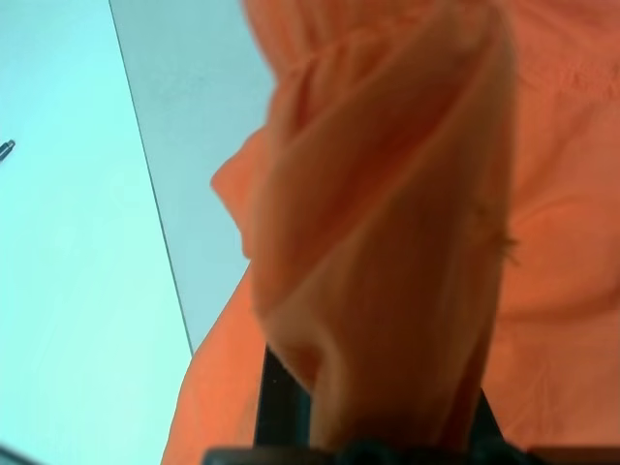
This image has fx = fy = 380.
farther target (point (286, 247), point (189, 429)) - point (189, 429)
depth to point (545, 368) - 17.2cm
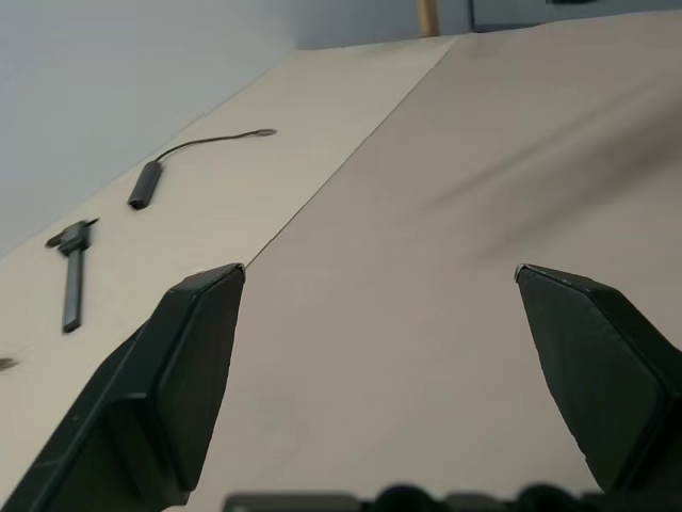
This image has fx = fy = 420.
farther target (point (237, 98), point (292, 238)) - point (237, 98)
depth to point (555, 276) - 8.8cm
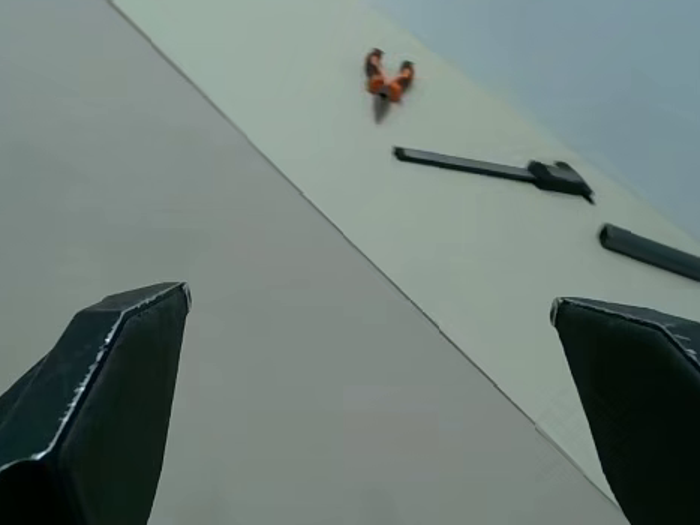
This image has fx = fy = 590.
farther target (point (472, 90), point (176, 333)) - point (472, 90)
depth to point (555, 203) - 56.7cm
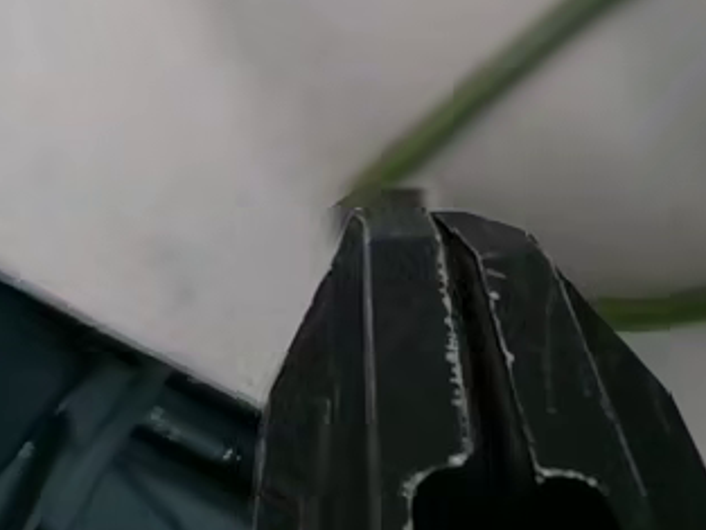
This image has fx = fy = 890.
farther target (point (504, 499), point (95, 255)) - point (95, 255)
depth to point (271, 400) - 7.3cm
